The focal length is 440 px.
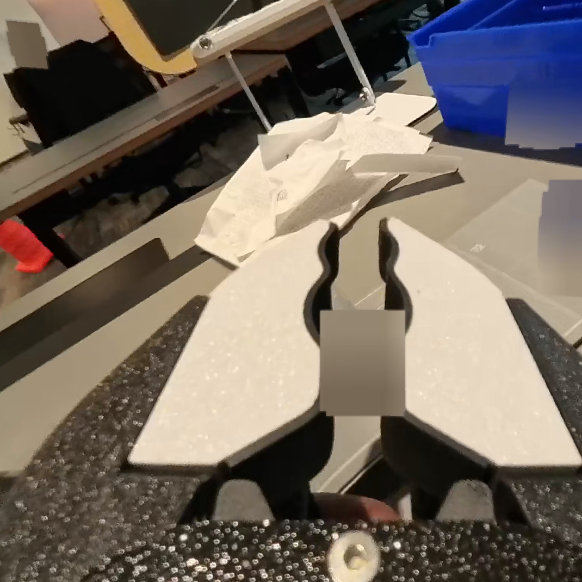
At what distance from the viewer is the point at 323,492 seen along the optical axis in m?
0.197

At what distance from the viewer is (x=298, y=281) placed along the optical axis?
0.100m

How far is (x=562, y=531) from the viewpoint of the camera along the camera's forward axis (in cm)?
5.3

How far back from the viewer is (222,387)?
0.078 meters

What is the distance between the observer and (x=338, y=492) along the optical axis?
198 mm

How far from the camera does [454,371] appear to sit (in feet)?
0.244

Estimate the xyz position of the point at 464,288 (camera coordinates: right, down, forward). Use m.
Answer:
(0.039, -0.001, 0.092)

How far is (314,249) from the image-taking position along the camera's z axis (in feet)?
0.362

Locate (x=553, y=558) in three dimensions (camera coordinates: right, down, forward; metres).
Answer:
(0.030, 0.030, 0.047)

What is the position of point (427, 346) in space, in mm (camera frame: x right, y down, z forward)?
(26, 10, 80)

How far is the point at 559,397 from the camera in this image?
67mm

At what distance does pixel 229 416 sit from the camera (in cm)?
7.3
